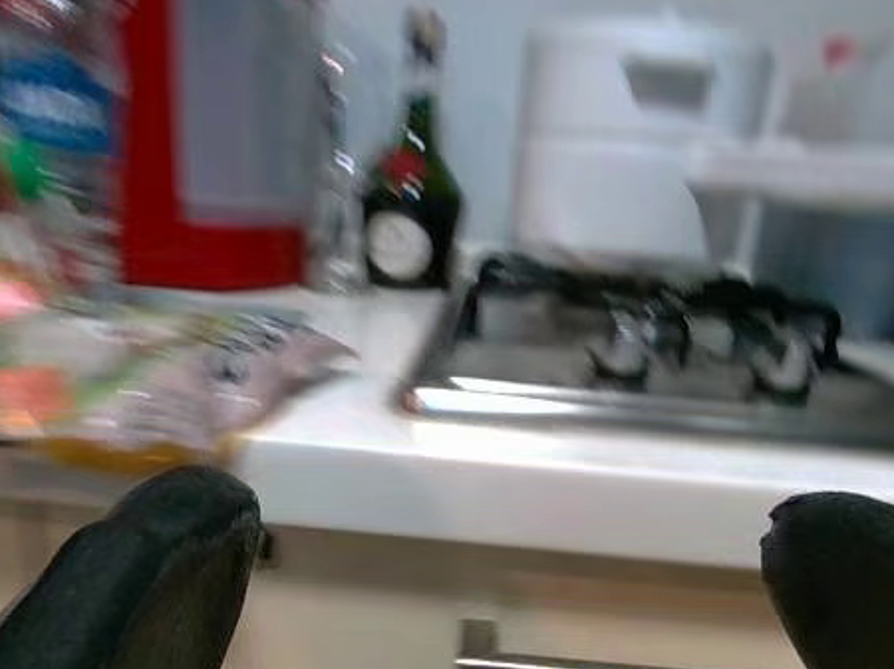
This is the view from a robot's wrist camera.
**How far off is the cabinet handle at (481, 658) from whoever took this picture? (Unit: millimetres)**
330 mm

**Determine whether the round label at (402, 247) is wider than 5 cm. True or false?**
True

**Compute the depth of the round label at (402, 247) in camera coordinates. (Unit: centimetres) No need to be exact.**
71 cm

